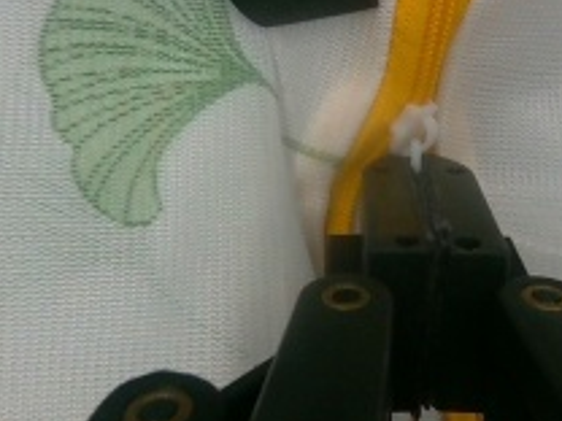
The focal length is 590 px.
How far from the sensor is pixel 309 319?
68mm

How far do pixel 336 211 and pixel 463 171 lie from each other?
24 mm

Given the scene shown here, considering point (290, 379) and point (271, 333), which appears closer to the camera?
point (290, 379)

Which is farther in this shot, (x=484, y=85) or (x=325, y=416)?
(x=484, y=85)

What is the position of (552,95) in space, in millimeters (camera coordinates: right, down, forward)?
(57, -24, 116)

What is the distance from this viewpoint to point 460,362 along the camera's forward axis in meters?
0.077

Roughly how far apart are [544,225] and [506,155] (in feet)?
0.049

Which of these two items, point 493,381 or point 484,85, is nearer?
point 493,381

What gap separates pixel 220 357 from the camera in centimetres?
9.3

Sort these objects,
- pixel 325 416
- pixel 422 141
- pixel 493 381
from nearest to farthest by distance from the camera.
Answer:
1. pixel 325 416
2. pixel 493 381
3. pixel 422 141

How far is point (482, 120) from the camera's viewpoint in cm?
10.8

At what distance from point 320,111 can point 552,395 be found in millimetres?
61

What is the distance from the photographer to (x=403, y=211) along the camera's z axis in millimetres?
84

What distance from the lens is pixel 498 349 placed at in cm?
7.1

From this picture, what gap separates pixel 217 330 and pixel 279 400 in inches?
1.53

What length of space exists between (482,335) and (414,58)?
0.050 meters

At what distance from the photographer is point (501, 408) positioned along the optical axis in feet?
0.240

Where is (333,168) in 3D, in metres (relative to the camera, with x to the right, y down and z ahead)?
(0.010, -0.008, 0.106)

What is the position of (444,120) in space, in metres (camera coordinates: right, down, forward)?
(0.031, -0.017, 0.108)

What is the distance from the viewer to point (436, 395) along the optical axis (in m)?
0.080

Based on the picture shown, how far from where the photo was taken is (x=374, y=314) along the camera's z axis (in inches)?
2.68

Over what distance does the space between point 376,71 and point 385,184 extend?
0.071ft

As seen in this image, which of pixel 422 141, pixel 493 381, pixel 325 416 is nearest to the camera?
pixel 325 416
